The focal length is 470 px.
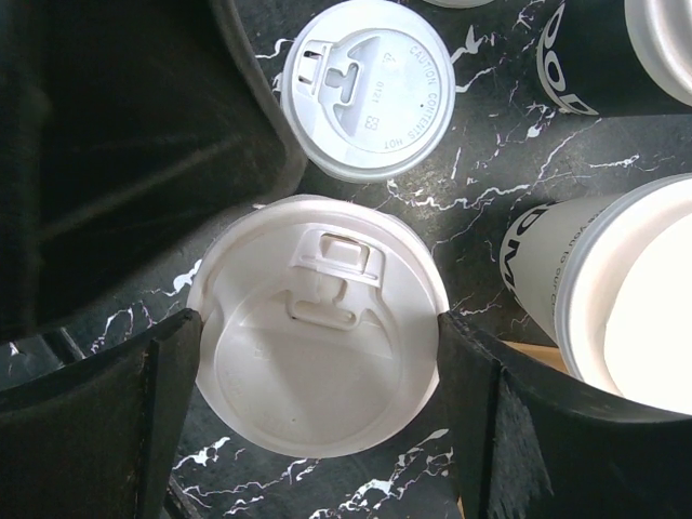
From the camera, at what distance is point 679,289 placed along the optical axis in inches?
5.66

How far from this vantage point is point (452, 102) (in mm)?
240

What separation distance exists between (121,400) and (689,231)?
15.8 centimetres

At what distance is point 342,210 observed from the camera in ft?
0.455

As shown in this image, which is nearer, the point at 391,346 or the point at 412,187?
the point at 391,346

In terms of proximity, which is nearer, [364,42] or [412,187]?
[364,42]

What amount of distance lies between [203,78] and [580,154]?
233mm

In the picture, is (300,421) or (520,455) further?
(300,421)

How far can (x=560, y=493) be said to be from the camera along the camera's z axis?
0.067m

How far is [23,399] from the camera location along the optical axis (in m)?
0.075

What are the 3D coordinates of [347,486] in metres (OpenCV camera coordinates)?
(0.001, 0.140, 0.286)

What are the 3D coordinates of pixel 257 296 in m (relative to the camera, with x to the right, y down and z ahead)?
(-0.027, 0.011, 0.141)

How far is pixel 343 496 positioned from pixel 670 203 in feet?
0.789

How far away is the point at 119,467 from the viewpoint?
0.090m

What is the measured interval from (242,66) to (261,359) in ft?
0.302

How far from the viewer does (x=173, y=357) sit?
0.393ft

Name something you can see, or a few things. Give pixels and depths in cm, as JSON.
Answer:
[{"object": "lidded cup", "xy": [315, 324], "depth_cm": 14.3}]

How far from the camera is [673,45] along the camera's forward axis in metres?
0.140
